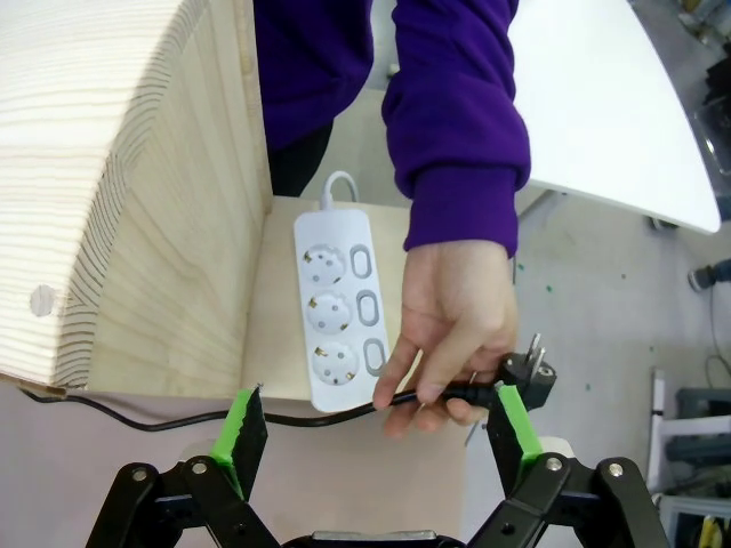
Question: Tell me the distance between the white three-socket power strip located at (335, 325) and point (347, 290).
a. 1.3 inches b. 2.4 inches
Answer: a

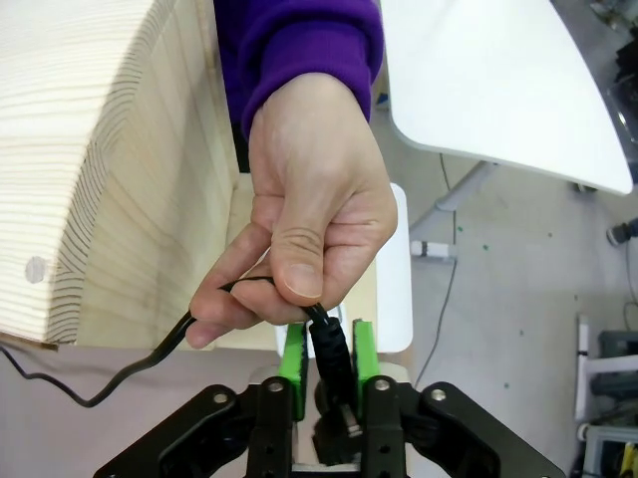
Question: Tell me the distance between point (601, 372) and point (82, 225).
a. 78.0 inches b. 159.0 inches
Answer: a

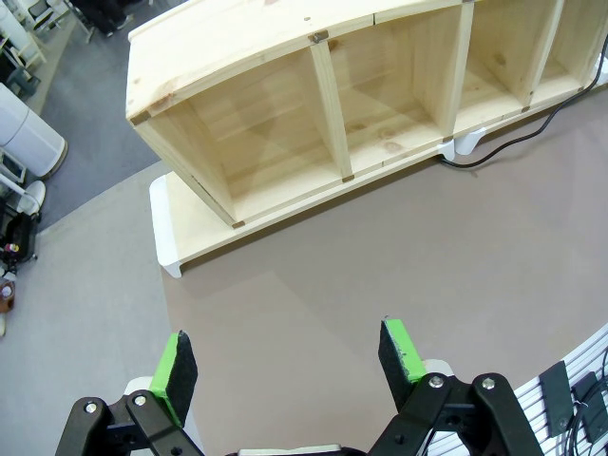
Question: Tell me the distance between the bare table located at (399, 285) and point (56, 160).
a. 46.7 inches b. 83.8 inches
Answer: b

